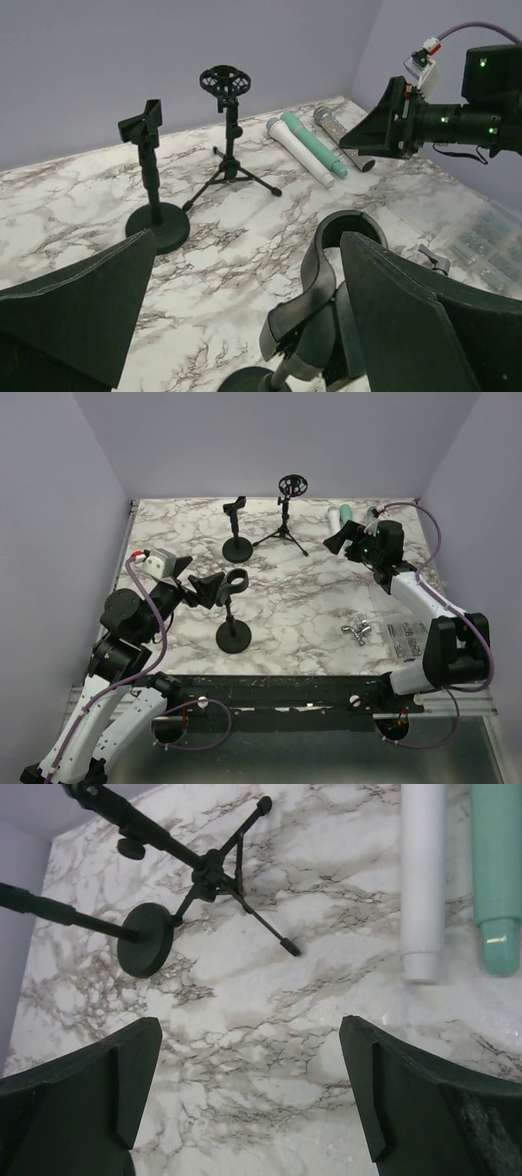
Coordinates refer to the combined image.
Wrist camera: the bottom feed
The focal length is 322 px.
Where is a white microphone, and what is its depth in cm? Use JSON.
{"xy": [423, 882], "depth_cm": 24.2}
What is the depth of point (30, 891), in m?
0.73
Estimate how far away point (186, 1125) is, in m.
0.37
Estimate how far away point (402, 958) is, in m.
0.25
